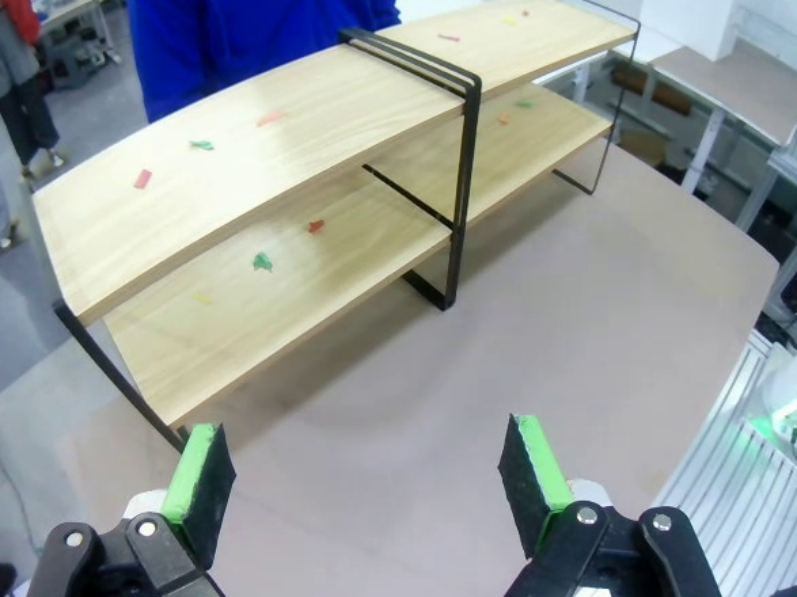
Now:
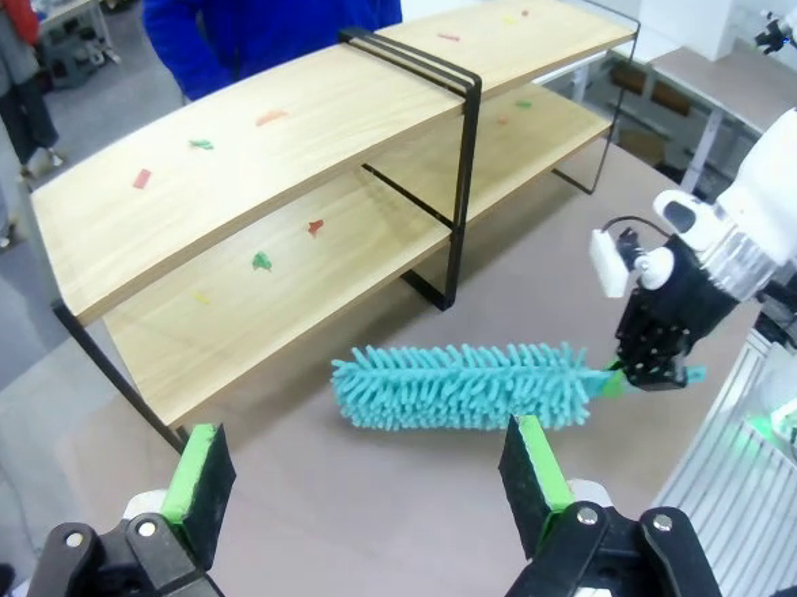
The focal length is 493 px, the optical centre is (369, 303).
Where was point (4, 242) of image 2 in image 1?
[6, 242]
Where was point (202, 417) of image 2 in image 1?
[203, 417]
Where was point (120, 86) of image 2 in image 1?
[120, 86]
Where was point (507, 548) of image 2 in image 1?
[506, 548]
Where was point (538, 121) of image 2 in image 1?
[538, 121]
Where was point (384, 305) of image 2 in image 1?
[385, 306]
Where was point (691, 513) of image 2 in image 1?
[692, 513]
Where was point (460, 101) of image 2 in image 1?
[461, 101]
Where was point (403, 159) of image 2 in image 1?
[404, 159]
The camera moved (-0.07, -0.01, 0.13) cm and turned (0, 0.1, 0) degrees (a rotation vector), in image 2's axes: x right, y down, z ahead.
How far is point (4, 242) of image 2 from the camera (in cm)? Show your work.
Same point in image 1: (6, 242)
Lens distortion: too large to triangulate
Depth by eye ≈ 196.7 cm
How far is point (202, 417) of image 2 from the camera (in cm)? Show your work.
Same point in image 1: (203, 417)
Lens distortion: too large to triangulate
Depth by eye ≈ 62.3 cm
